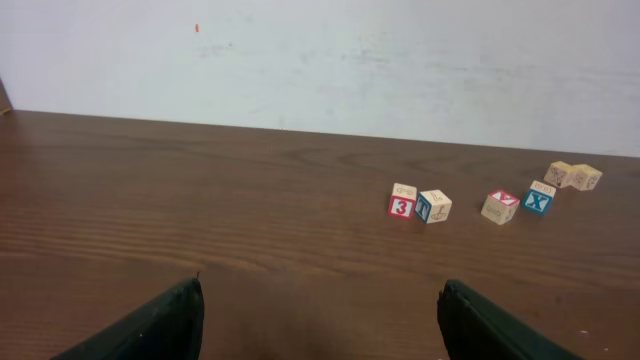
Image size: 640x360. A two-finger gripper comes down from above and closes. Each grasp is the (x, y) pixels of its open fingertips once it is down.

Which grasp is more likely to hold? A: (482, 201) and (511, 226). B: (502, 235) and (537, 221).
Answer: A

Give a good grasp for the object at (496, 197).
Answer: [[473, 201], [524, 220]]

